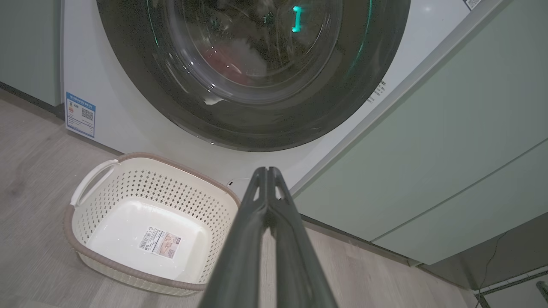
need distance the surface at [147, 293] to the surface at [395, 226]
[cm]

76.4 cm

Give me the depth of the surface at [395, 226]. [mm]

742 mm

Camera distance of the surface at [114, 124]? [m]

0.502 m

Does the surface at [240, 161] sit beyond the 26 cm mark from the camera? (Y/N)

Y

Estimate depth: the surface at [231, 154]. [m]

0.535 m

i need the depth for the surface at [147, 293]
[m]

0.417 m

